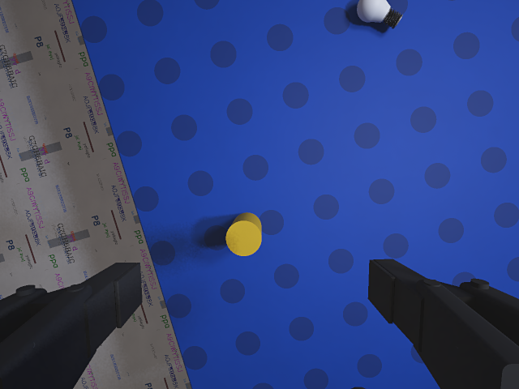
Gripper-to-bulb @ column 378, row 12 alignment offset, please.
Answer: 114 mm right, 190 mm up.
how much to move the arm left or right and up or down so it lines up with pixel column 341, row 53
Answer: 87 mm right, 161 mm up.
Which way should you move, and how far in each direction, so you point directly at pixel column 387, row 160?
Answer: 135 mm right, 54 mm up.
For this frame, decide whether the end effector is aligned with the cylinder @ column 244, row 234 to within 24 mm.
Answer: Yes.
How do I reposition the tool tip sideways and up or down so it's aimed at pixel column 182, row 314?
Answer: 77 mm left, 107 mm down.
How far does the TCP still need to travel forward to reach the level of the cylinder @ column 244, row 234?
Answer: 110 mm.
